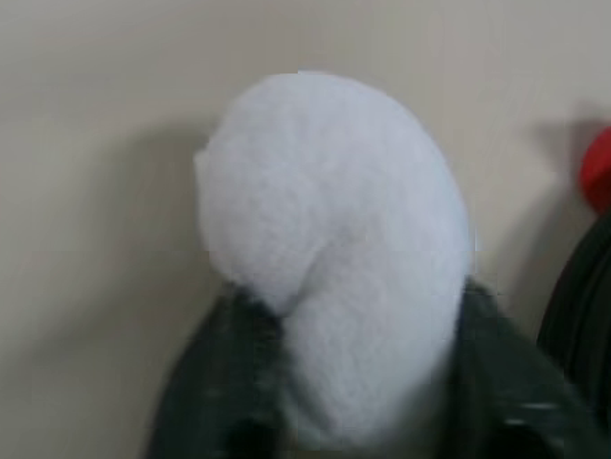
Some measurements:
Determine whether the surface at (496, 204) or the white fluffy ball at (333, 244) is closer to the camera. The white fluffy ball at (333, 244).
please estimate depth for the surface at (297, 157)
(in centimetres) 7.4 centimetres.
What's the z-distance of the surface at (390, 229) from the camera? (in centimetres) 7.2 centimetres.
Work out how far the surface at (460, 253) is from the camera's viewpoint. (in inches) 3.1 inches.
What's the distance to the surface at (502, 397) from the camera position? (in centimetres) 6.3 centimetres.
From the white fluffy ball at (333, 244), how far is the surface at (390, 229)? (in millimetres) 8 millimetres.
